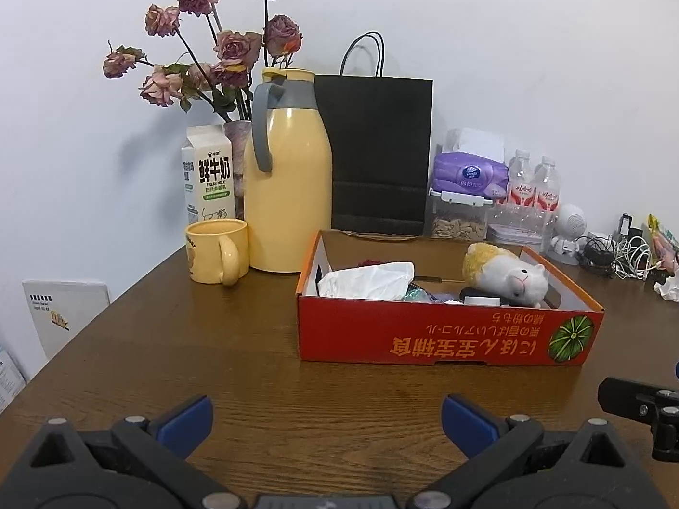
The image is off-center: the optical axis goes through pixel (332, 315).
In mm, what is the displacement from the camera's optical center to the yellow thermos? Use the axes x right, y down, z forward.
-54, -169, 486
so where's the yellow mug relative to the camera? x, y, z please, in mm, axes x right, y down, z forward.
-153, -82, 476
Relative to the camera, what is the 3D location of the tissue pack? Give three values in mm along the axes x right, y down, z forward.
244, -231, 553
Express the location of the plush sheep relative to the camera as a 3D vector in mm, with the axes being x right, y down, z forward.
200, -33, 349
